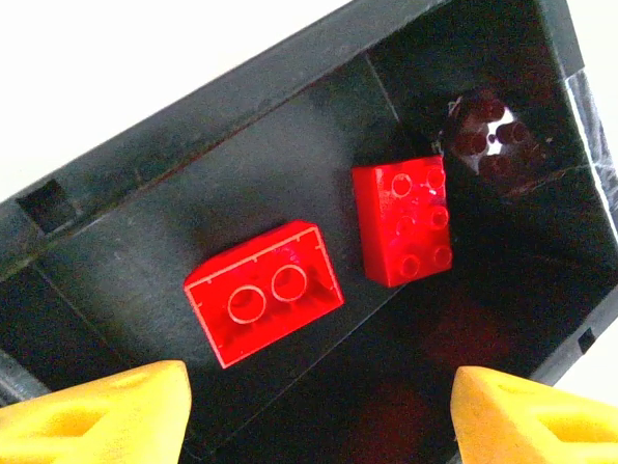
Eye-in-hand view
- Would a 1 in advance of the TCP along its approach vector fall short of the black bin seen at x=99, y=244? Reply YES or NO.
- YES.
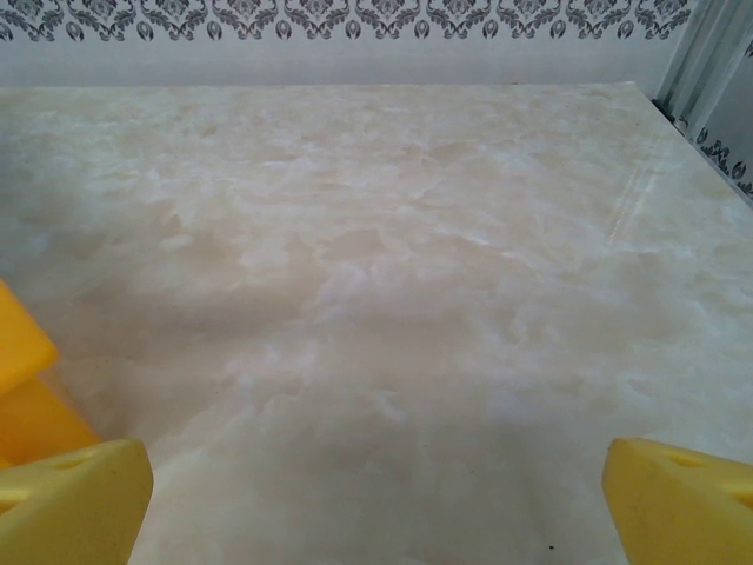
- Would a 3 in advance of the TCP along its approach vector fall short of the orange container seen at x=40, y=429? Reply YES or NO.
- NO.
